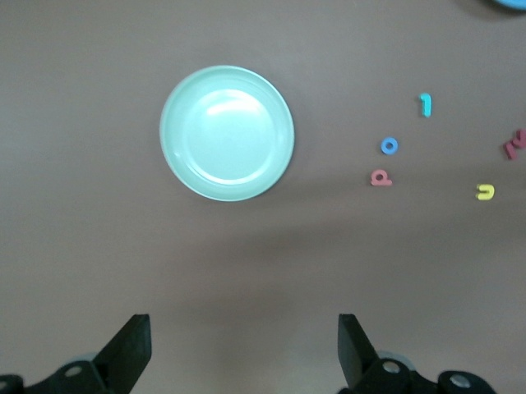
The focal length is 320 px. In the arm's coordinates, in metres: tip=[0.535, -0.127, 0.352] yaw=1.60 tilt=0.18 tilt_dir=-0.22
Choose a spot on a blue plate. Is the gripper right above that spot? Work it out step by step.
Blue plate: at (227, 127)
Going straight down, the gripper lands at: (268, 183)
Error right in the image ~ -0.061 m
Error up in the image ~ 0.084 m
Image right, in the arm's axes = (cos(yaw), sin(yaw)) = (cos(1.60), sin(1.60)) = (-0.029, 1.000)
Image up, in the arm's axes = (-sin(yaw), cos(yaw)) = (-1.000, -0.029)
Move = error right * image right + error up * image up = -0.061 * (-0.029, 1.000) + 0.084 * (-1.000, -0.029) = (-0.082, -0.063) m
Goal = tip + move = (0.535, -0.127) + (-0.082, -0.063) = (0.453, -0.190) m
Length of the move = sqrt((-0.082)**2 + (-0.063)**2) = 0.103 m
Lined up (within 0.02 m)? 0.103 >= 0.02, so no
